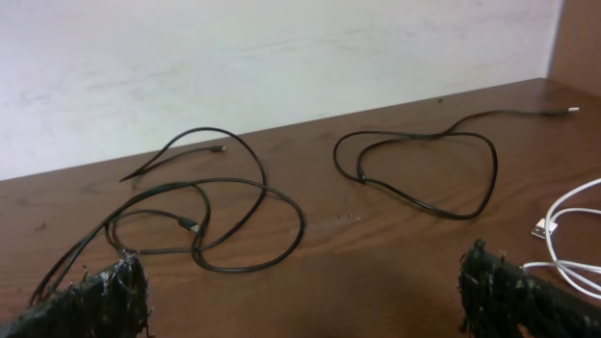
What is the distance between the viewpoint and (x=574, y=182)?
13.79 inches

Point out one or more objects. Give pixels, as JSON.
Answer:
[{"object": "longer black cable", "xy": [299, 227]}, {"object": "white cable", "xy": [544, 228]}]

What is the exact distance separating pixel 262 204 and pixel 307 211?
0.214ft

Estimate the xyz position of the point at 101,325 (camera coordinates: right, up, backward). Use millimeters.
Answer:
(-46, -36, -71)

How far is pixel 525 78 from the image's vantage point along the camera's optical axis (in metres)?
0.64

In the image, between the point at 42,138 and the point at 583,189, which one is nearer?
the point at 583,189

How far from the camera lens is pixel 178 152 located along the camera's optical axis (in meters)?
0.59

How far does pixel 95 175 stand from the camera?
0.57m

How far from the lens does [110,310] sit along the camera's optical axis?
74mm

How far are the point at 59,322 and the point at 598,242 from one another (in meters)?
0.39

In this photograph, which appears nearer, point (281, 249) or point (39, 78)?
point (281, 249)

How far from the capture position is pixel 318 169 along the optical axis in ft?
1.52

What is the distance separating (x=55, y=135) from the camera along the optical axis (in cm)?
57.8

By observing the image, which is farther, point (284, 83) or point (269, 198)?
point (284, 83)

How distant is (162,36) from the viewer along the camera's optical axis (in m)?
0.52

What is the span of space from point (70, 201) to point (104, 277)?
1.750ft

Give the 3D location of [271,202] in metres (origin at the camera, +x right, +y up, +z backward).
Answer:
(-0.039, -0.044, -0.414)

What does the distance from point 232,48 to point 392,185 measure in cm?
35.9
